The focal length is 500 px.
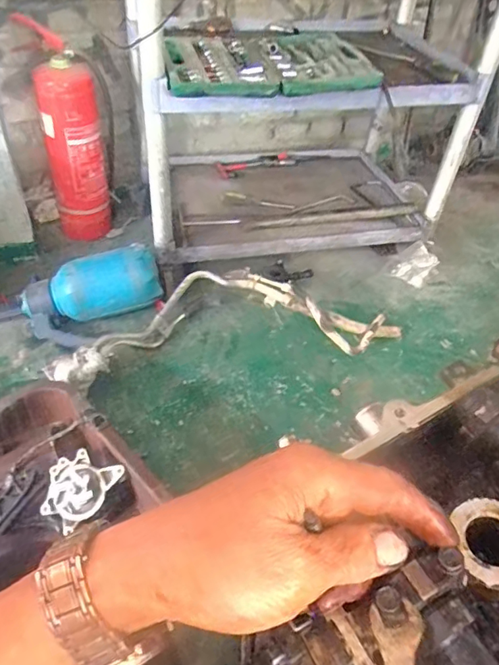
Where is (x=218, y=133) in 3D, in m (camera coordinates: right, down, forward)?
(-0.089, -0.564, 1.406)

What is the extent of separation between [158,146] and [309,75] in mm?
309

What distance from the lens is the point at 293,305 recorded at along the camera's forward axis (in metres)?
1.01

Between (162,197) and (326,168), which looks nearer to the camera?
(162,197)

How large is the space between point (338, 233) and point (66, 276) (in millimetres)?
612

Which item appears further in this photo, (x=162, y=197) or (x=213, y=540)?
(x=162, y=197)

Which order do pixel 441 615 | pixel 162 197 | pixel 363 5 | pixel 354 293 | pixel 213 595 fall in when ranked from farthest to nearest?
pixel 363 5 → pixel 354 293 → pixel 162 197 → pixel 441 615 → pixel 213 595

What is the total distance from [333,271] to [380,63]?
469mm

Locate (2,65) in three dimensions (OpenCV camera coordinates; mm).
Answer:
(-549, -593, 1100)

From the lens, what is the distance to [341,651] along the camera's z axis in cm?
22.0

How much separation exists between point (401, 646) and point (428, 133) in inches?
66.58

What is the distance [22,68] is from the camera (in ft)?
3.67

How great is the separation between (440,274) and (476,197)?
42.4 centimetres

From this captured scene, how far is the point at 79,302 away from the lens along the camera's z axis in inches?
39.63

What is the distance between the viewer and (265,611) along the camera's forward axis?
0.18 meters

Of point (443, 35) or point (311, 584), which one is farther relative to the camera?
point (443, 35)

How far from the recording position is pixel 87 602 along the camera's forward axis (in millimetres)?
184

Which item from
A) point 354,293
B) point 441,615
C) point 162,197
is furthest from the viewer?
point 354,293

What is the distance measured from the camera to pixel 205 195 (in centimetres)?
123.7

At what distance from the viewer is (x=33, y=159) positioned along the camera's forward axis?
1214 millimetres

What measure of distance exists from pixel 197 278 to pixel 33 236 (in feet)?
1.48

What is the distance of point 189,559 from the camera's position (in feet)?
0.59

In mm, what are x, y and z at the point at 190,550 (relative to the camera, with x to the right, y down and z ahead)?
(-22, 80, 182)
